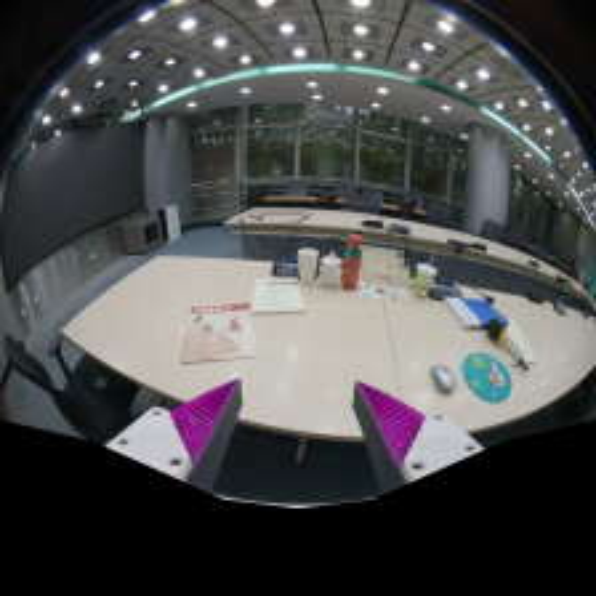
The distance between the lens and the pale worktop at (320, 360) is 603 mm.
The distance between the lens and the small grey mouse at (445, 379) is 485 mm.
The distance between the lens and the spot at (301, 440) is 986 mm.
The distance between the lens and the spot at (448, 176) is 4424 mm.
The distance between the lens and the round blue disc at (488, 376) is 496 mm.
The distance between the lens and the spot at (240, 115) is 3958 mm.
